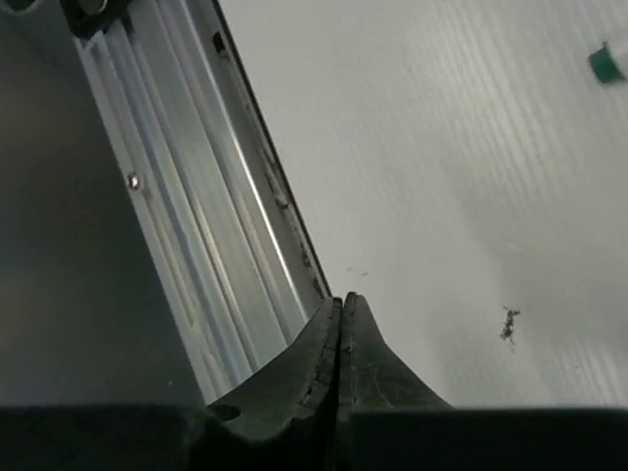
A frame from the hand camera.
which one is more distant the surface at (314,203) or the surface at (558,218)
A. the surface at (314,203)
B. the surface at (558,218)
A. the surface at (314,203)
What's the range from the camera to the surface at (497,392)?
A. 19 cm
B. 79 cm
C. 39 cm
A. 19 cm
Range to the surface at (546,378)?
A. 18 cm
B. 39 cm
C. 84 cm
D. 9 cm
A. 18 cm
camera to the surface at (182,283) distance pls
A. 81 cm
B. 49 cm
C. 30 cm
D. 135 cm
C. 30 cm
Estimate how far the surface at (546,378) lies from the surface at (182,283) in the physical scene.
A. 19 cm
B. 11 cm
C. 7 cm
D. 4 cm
A. 19 cm
